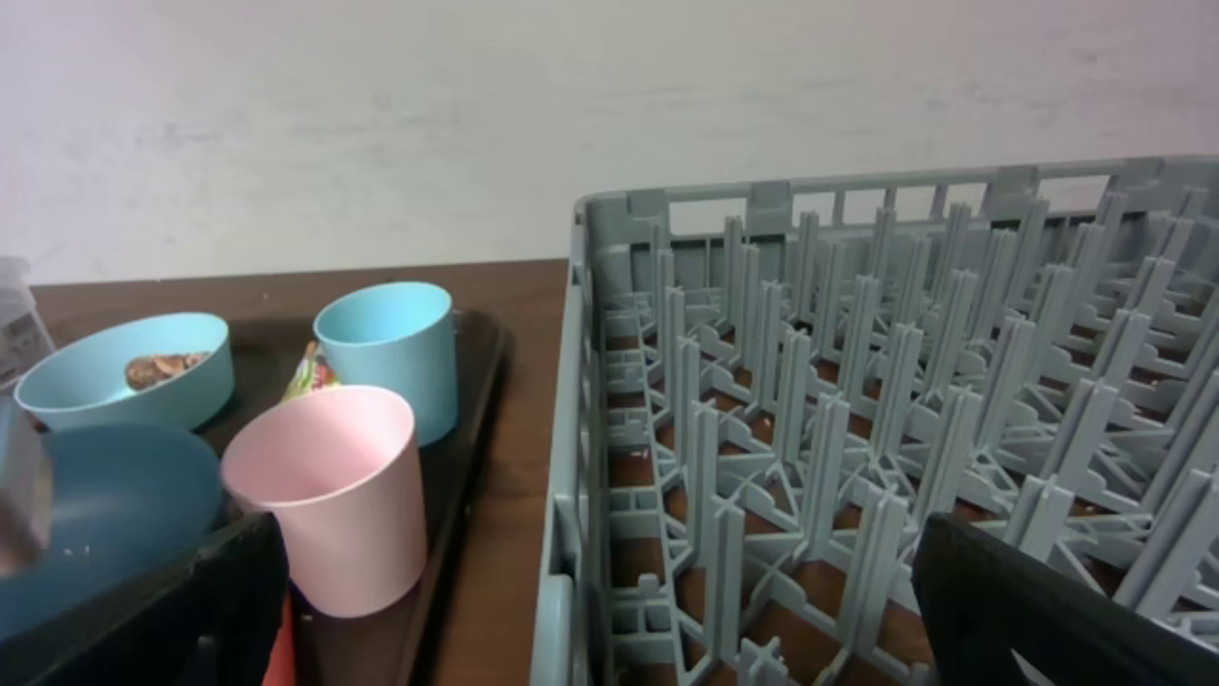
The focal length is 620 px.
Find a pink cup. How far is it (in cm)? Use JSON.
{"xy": [319, 465], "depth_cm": 29.0}
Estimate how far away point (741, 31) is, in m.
0.518
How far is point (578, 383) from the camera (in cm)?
25.3
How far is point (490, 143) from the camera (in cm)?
57.3
